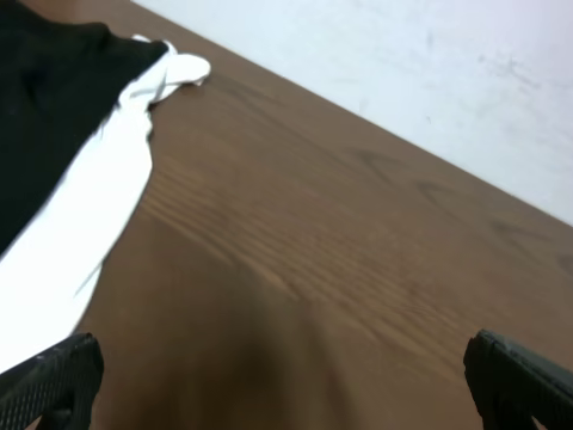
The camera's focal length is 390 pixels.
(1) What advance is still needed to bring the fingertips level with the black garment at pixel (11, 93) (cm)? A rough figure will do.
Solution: That'd be 27 cm.
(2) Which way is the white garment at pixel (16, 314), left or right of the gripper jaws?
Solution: It's left for the white garment at pixel (16, 314).
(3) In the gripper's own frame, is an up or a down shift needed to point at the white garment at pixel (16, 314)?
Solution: In the tool frame, pointing straight at the white garment at pixel (16, 314) requires the gripper to move down.
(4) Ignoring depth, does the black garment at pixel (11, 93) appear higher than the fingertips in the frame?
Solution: Yes.
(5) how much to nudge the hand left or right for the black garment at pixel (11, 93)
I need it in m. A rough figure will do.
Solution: For the black garment at pixel (11, 93): 0.23 m left.
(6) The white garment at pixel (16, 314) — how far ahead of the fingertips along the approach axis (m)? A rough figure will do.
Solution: About 0.11 m, forward only.
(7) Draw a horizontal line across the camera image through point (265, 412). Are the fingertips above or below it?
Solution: In the camera image, the fingertips are above point (265, 412).
